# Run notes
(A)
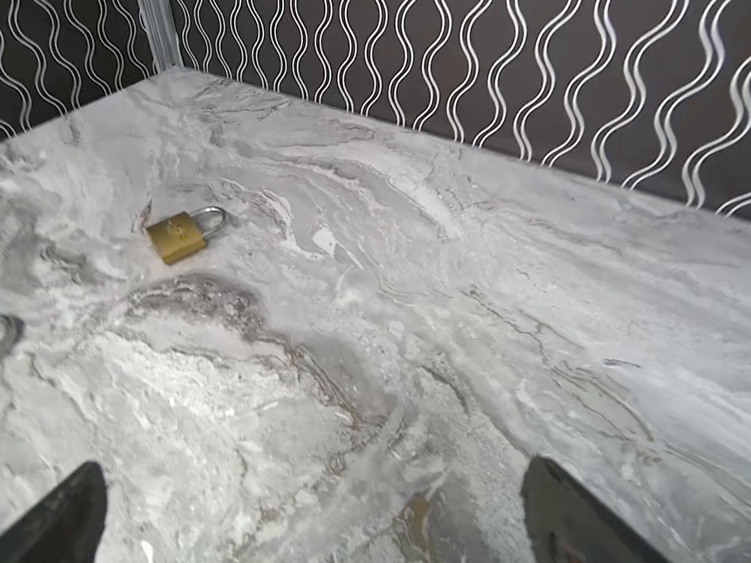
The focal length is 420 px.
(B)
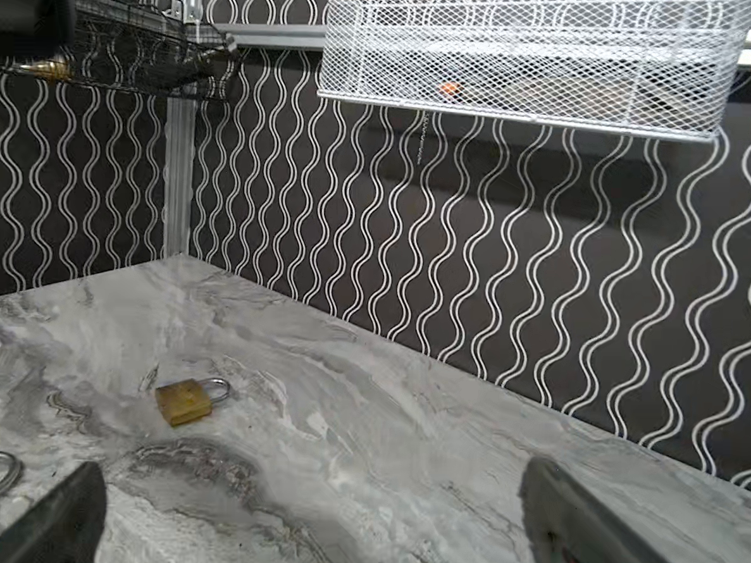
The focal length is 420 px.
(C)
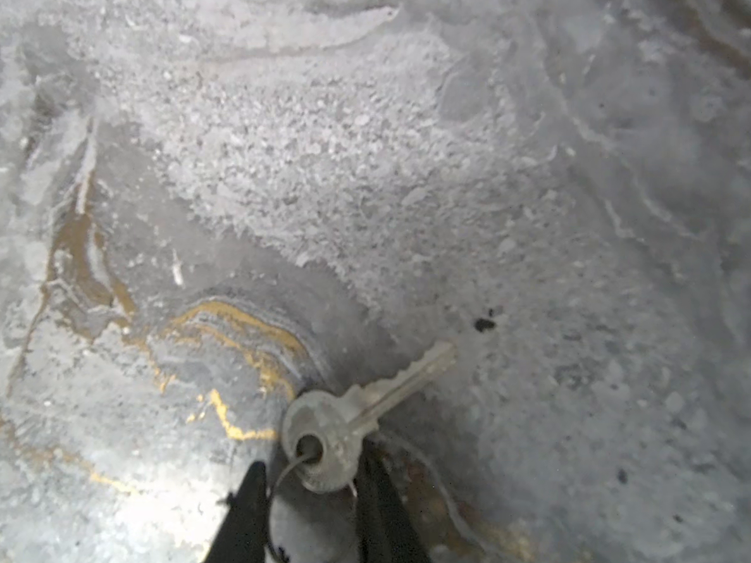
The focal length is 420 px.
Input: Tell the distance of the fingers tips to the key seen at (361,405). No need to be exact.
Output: 2 centimetres
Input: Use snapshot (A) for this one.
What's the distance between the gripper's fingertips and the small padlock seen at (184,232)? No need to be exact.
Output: 31 centimetres
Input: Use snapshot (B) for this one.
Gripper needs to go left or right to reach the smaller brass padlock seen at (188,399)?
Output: left
